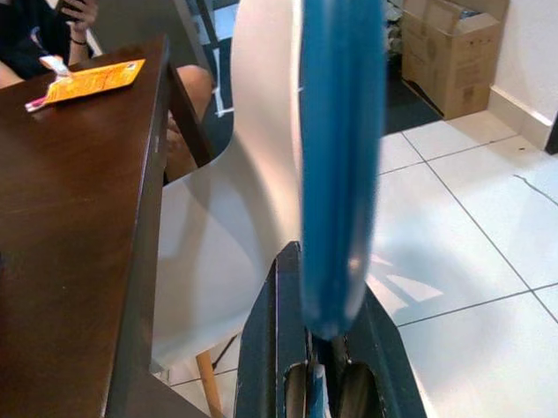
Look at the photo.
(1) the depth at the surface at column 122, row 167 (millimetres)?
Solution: 366
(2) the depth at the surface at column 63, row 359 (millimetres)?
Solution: 213
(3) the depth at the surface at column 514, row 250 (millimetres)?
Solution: 943
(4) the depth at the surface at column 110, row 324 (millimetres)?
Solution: 224
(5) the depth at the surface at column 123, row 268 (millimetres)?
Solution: 257
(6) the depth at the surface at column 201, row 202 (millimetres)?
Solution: 718
